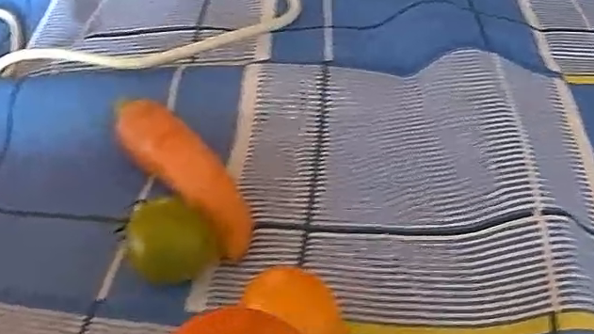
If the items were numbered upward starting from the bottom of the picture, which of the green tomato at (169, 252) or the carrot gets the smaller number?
The green tomato
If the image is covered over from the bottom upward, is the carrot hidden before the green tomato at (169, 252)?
No
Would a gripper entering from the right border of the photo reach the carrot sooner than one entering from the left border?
No
